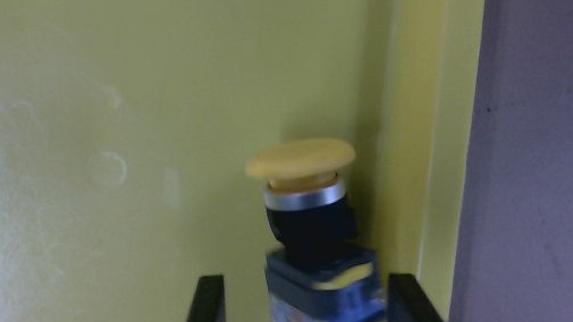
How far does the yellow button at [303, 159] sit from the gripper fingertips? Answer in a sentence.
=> From the end effector fingertips to the yellow button at [303, 159] it is 4.7 centimetres.
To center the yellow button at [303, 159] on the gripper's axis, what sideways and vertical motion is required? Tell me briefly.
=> Shift 0.1 centimetres right and 4.0 centimetres up.
